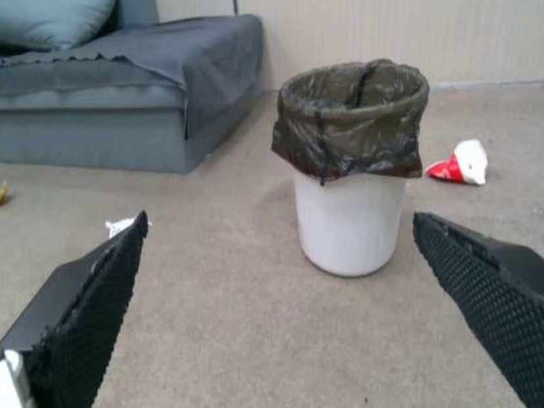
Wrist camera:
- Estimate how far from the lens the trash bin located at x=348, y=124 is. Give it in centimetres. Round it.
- 51 centimetres
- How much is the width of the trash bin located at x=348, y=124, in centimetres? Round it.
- 22 centimetres
